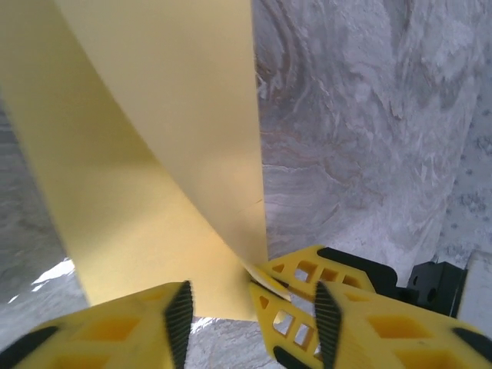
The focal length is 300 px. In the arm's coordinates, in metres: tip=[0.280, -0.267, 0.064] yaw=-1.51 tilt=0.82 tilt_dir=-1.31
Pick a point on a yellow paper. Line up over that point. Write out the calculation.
Yellow paper: at (134, 234)
Spot straight below the gripper: (165, 243)
Offset right in the picture: about -0.013 m
Offset up in the picture: about 0.009 m
Picture right, in the arm's axes = (cos(yaw), sin(yaw)) = (cos(-1.51), sin(-1.51)) = (0.061, -0.998)
Picture up, in the arm's axes = (-sin(yaw), cos(yaw)) = (0.998, 0.061)
Move = offset right * picture right + offset up * picture up = -0.013 * (0.061, -0.998) + 0.009 * (0.998, 0.061) = (0.008, 0.014) m
Target = tip + move = (0.280, -0.267) + (0.008, 0.014) = (0.288, -0.253) m
Distance to move = sqrt(0.008^2 + 0.014^2) = 0.016 m
Lined up to begin with (within 0.02 m)? 0.016 < 0.02, so yes
